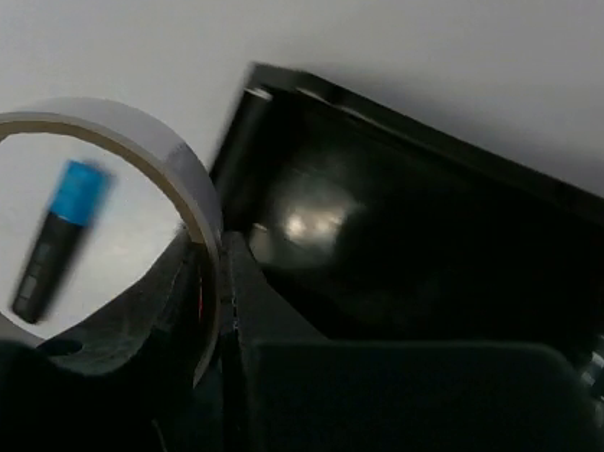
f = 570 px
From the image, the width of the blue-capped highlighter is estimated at 1 inch.
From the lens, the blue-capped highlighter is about 13 inches away.
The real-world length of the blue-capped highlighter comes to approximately 4 inches.
